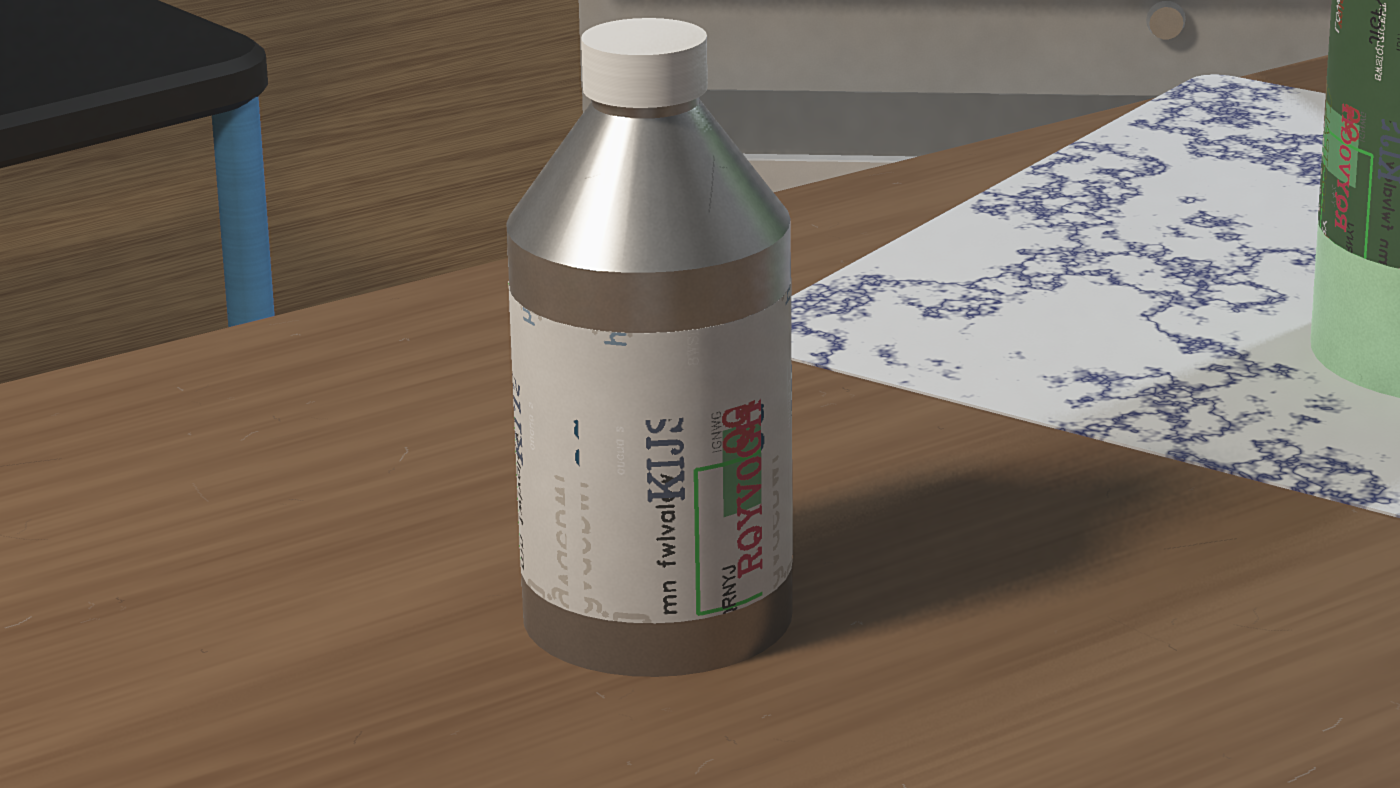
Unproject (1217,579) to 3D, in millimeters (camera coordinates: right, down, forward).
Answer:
(135, 49, 849)

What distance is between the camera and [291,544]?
877 millimetres

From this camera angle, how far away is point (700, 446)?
2.566 ft

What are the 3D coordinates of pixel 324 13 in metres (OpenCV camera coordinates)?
(-0.412, -0.417, 3.558)

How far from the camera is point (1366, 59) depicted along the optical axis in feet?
3.04

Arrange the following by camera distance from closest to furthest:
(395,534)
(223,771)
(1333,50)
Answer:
(223,771) → (395,534) → (1333,50)

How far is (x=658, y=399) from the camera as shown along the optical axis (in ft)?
2.54

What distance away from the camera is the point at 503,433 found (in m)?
0.94

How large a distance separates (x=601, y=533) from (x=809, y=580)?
0.08 metres

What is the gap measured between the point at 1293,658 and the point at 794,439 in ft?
0.60

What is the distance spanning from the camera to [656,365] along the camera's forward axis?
0.77 metres

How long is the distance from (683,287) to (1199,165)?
0.42 meters

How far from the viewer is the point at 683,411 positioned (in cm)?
77.7

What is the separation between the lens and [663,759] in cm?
76.7

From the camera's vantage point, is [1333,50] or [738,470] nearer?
[738,470]

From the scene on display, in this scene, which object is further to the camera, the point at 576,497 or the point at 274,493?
the point at 274,493

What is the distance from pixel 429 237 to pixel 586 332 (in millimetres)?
2152
